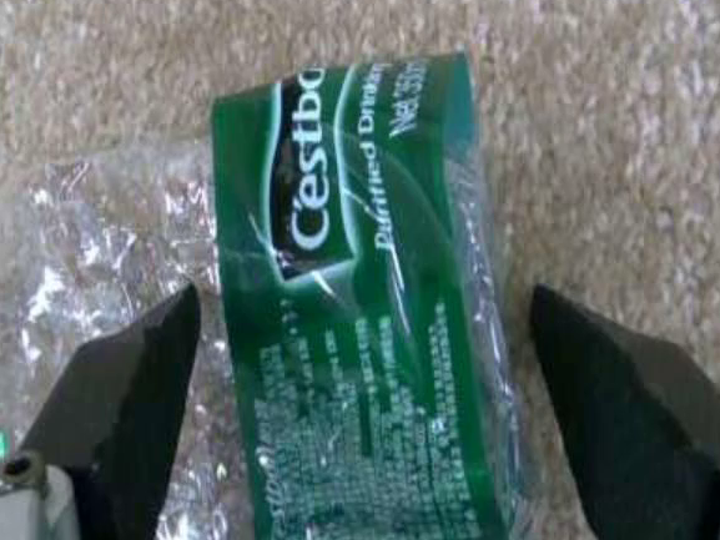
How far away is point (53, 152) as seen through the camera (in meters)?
0.139

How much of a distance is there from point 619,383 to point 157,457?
8.0 cm

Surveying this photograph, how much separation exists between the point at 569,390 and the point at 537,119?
46 mm

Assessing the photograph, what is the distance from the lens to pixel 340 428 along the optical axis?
11.3 centimetres

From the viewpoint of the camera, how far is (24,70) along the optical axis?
5.33 inches

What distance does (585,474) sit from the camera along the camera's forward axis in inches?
4.43

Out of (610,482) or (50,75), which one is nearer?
(610,482)

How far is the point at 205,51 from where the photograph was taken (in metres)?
0.140

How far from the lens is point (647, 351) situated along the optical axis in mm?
104

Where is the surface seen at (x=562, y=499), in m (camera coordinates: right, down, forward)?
(0.044, 0.038, 0.132)

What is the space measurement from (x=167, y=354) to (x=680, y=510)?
0.088 meters

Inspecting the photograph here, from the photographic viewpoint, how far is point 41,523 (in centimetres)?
7.1

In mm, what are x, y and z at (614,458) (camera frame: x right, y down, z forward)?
(43, 24, 104)

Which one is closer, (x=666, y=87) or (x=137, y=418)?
(x=137, y=418)

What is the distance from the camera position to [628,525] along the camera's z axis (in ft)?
0.331

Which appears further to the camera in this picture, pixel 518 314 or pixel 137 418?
pixel 518 314

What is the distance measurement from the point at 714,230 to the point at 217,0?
112 mm
